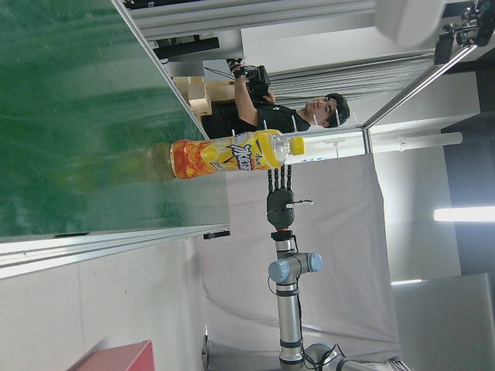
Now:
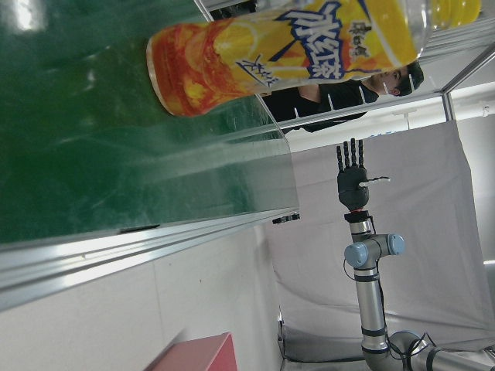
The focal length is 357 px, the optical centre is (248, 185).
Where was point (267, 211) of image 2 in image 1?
[198, 226]
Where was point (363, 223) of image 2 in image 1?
[288, 242]
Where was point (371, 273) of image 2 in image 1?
[291, 288]
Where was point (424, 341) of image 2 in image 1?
[334, 352]
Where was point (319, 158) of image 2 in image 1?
[252, 179]
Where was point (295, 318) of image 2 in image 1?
[220, 332]
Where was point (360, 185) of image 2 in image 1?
[286, 206]
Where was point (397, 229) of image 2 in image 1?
[318, 249]
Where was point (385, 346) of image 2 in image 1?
[300, 357]
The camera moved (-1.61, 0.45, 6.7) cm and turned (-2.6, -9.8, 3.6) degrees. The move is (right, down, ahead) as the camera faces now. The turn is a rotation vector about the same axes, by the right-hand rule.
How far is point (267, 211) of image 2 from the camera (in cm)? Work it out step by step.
Same point in image 1: (198, 226)
Lens distortion: small
Corrected for the turn = (198, 226) rotated by (2.6, 9.8, -3.6) degrees = (262, 210)
Parallax in x = 262 - 267 = -5 px, too small to triangulate
Estimated depth: about 68.6 cm
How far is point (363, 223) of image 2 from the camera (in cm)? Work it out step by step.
Same point in image 1: (288, 242)
Lens distortion: small
Corrected for the turn = (288, 242) rotated by (2.6, 9.8, -3.6) degrees = (354, 223)
Parallax in x = 354 - 363 = -9 px, too small to triangulate
Estimated depth: about 130.6 cm
